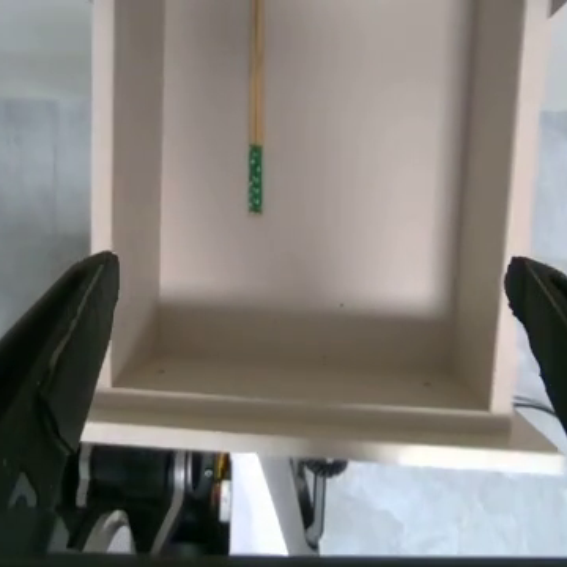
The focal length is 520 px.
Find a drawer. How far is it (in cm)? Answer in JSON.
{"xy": [317, 340], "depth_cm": 55.6}
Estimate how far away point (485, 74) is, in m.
0.476
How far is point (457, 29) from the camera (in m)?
0.511
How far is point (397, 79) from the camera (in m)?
0.525
